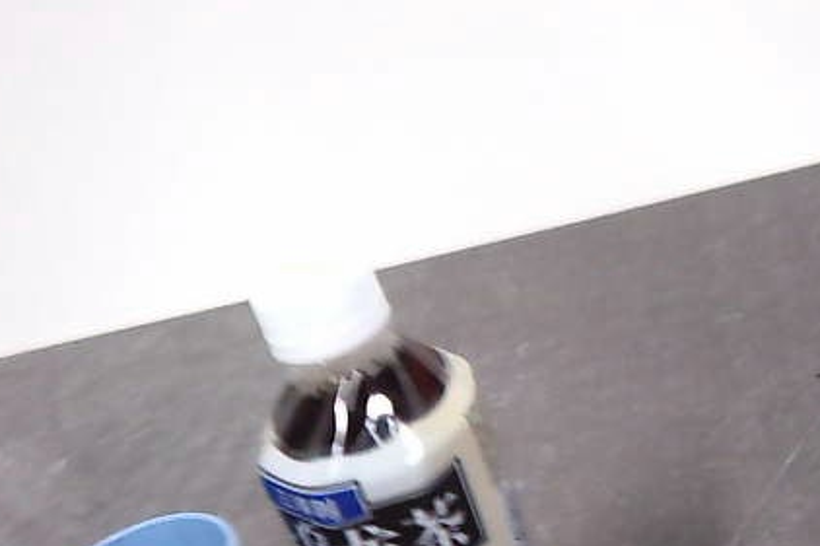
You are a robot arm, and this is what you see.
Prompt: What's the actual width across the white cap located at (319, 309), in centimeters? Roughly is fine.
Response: Approx. 3cm

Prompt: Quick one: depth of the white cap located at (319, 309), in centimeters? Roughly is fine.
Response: Approx. 21cm

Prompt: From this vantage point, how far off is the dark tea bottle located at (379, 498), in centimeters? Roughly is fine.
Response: Approx. 21cm

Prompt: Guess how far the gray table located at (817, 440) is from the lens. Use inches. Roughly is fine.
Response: Approx. 16in

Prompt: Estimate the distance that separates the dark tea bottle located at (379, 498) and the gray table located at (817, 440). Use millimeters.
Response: Approx. 273mm

